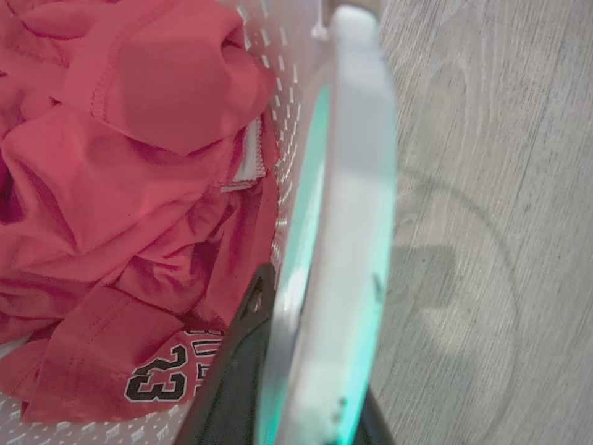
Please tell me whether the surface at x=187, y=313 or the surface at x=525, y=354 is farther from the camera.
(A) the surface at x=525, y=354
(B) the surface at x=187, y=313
(A)
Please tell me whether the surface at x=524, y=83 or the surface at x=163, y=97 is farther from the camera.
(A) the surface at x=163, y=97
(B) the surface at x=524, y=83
(B)
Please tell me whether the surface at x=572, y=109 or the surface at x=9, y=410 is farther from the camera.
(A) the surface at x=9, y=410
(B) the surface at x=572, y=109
(B)
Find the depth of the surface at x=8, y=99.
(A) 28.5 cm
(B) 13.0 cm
(B)
